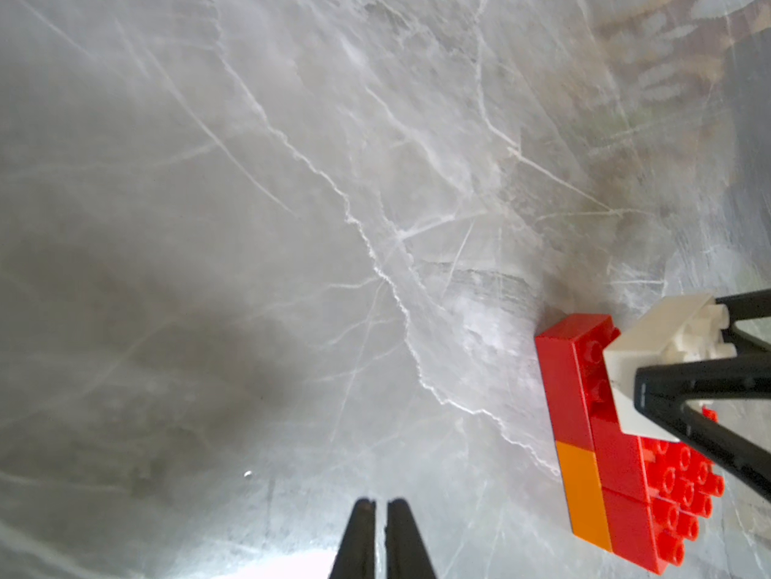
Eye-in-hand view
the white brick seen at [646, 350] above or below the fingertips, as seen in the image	Above.
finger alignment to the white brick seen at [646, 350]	Right: 0.096 metres, up: 0.004 metres.
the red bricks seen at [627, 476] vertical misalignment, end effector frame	Down: 0.053 metres.
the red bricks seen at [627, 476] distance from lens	0.172 metres.
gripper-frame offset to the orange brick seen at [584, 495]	Right: 0.095 metres, down: 0.075 metres, forward: 0.068 metres.
